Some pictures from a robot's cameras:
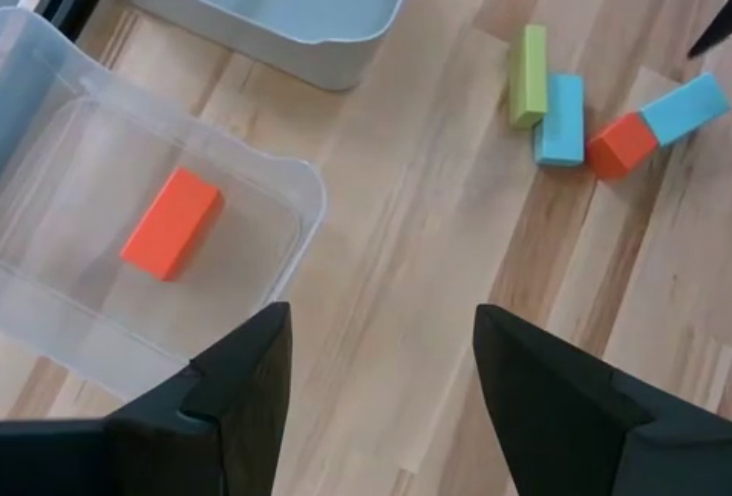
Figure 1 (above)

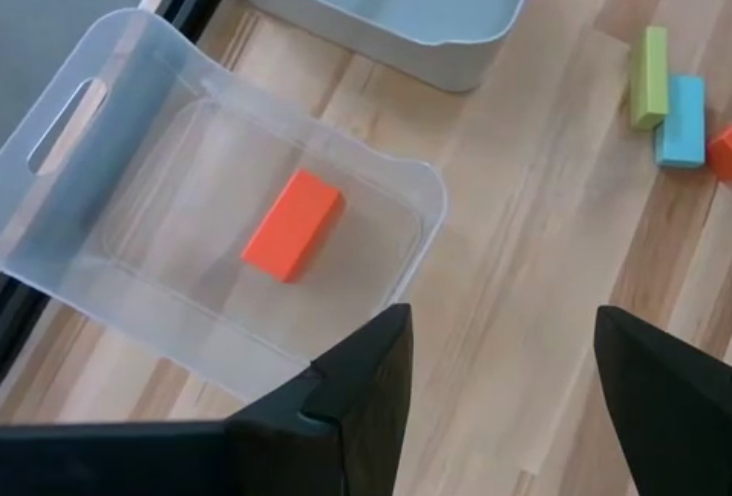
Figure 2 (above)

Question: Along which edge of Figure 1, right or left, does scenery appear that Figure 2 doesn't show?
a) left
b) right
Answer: b

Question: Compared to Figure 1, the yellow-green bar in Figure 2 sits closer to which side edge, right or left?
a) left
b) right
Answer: b

